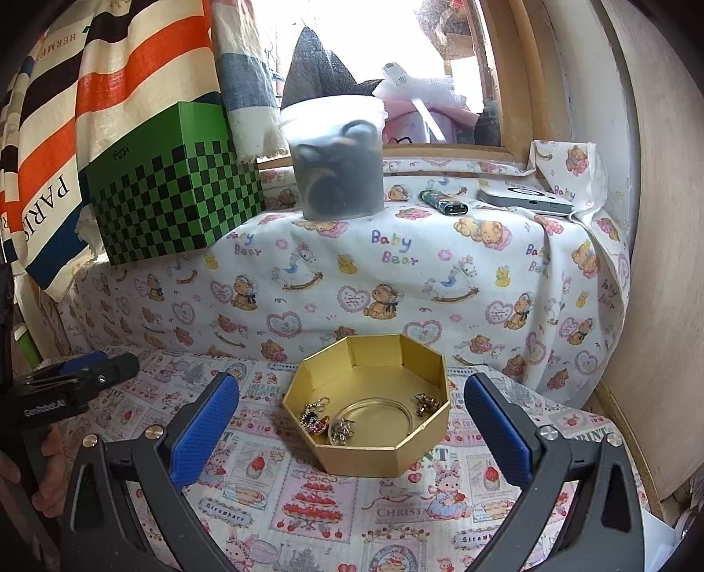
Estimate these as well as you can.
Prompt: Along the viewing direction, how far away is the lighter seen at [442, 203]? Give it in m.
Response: 0.212m

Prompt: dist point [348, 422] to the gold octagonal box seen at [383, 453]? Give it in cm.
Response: 6.2cm

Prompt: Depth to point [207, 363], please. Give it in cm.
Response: 28.1cm

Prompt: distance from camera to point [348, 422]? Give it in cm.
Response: 19.6cm

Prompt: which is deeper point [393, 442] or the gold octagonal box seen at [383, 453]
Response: point [393, 442]

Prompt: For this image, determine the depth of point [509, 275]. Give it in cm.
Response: 20.0cm

